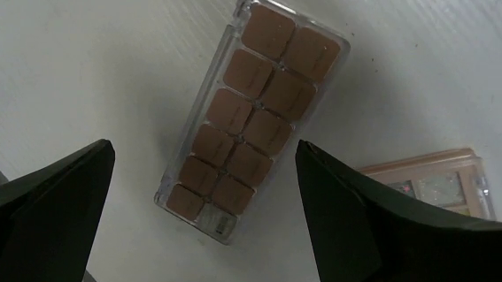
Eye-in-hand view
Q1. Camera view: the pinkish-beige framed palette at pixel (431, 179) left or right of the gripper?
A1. Looks like right.

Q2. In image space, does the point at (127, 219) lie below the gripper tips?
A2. Yes.

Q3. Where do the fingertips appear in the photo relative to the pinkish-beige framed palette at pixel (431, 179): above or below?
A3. In the photo, the fingertips are above the pinkish-beige framed palette at pixel (431, 179).

